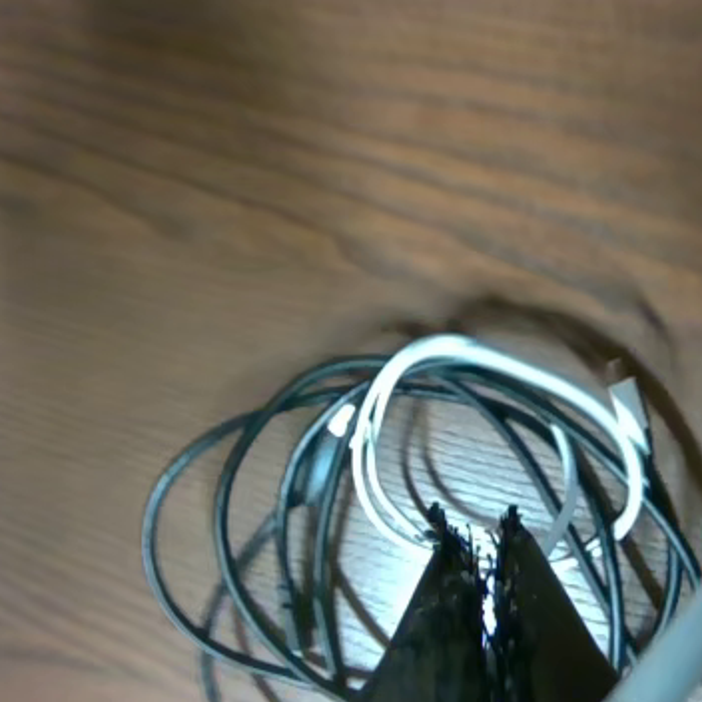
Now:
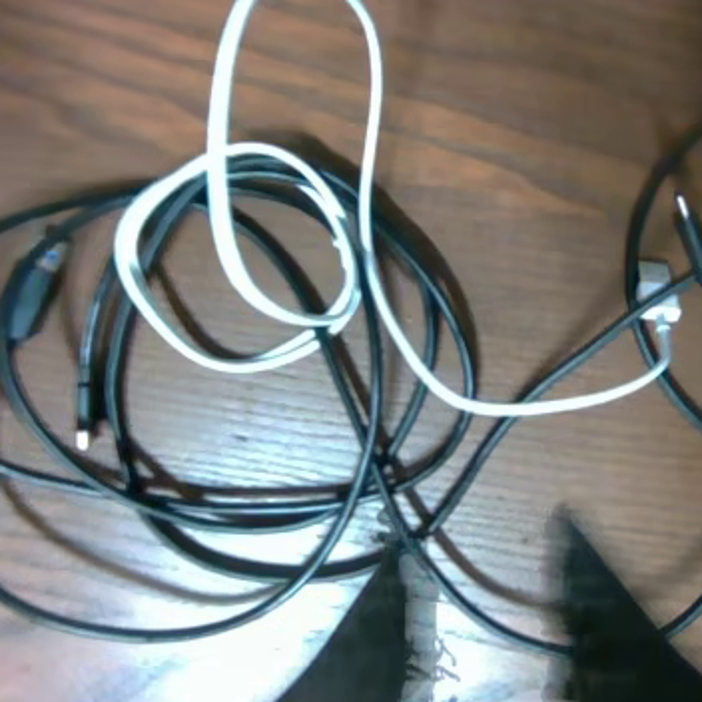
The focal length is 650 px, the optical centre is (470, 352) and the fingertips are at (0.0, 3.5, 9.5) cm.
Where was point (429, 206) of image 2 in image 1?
out of view
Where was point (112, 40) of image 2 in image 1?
[395, 171]
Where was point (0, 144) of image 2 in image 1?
[284, 279]
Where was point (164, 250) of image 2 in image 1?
[434, 398]
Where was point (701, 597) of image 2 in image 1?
out of view
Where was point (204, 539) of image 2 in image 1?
out of view
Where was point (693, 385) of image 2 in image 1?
out of view
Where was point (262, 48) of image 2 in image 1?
[550, 174]
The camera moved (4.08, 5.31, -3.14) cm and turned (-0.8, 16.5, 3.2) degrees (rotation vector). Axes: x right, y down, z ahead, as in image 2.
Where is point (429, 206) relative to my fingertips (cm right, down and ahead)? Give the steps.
In image 1: out of view, so can't triangulate
Depth ≈ 24.8 cm
Right of the camera = (x − centre x) × depth / focal length = (429 − 470) × 24.8 / 650 = -1.6 cm
Down from the camera = (y − centre y) × depth / focal length = (206 − 352) × 24.8 / 650 = -5.6 cm
From the fingertips = (right, down, depth) − fingertips = (-1.6, -5.6, 24.8) − (0.0, 3.5, 9.5) = (-1.6, -9.1, 15.3) cm
Would closing now pinch that exact spot? no
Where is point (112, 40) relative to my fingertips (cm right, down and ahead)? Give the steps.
In image 1: (395, 171)
Lens distortion: small
Corrected for the turn = (395, 171) rotated by (0.8, -16.5, -3.2) degrees = (181, 156)
Shift in y = 156 − 40 = 116 px
Pixels from centre = 156 − 352 = -196 px
Depth = (focal length × move down − pixels from centre × move ahead) / shift = (650 × 5.31 − (-196) × (-3.14)) / 116 = (3451.5 − 615.44) / 116 = 2836.06 / 116 = 24.4 cm
Right of the camera ≈ -13.6 cm
Down from the camera ≈ -11.9 cm
From the fingertips = (right, down, depth) − fingertips = (-13.6, -11.9, 24.4) − (0.0, 3.5, 9.5) = (-13.6, -15.4, 14.9) cm
Would closing now pinch that exact spot? no
